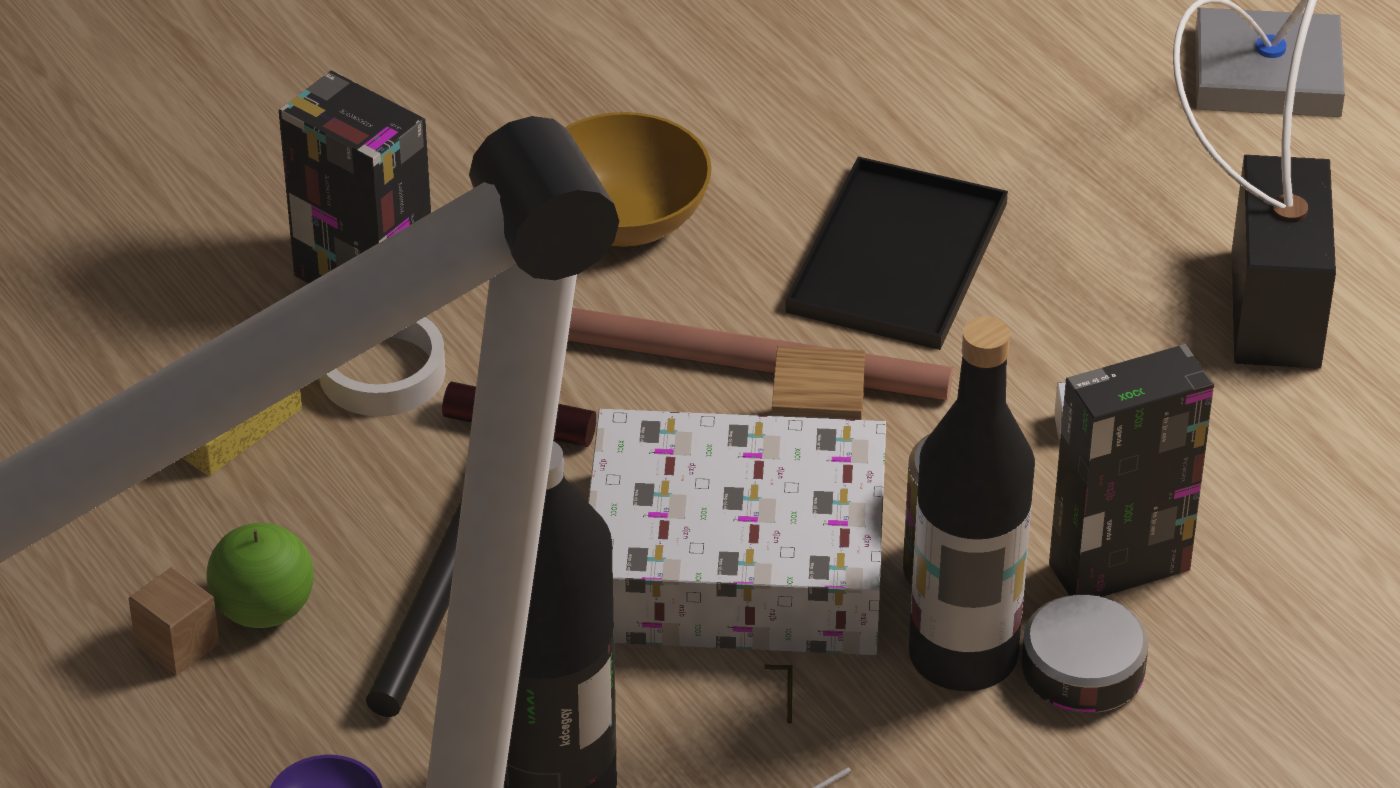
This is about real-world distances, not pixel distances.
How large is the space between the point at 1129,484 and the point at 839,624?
220 mm

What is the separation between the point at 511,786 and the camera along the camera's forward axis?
2566mm

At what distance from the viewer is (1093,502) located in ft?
8.763

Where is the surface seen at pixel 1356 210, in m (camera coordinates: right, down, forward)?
(0.510, -0.143, 3.041)

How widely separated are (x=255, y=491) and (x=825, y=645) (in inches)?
17.16

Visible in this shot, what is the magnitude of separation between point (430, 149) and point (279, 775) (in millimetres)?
663

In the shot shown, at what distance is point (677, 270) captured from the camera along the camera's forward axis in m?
2.990

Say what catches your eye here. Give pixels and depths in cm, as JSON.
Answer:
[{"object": "box", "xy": [349, 172], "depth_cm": 285.8}, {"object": "tray", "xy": [897, 252], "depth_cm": 300.1}]

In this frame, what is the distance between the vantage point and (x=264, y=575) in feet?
8.783

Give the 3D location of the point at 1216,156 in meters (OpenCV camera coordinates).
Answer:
(0.378, -0.174, 2.868)

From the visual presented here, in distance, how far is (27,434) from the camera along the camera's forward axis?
286.1 cm

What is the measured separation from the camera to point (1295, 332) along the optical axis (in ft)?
9.473

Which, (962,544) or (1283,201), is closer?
(962,544)

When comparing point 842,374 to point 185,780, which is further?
point 842,374

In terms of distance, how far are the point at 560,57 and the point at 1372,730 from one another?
91.9cm

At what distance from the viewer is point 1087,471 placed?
2649 mm

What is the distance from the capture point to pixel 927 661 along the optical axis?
8.784 feet

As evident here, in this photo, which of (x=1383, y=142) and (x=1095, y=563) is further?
(x=1383, y=142)
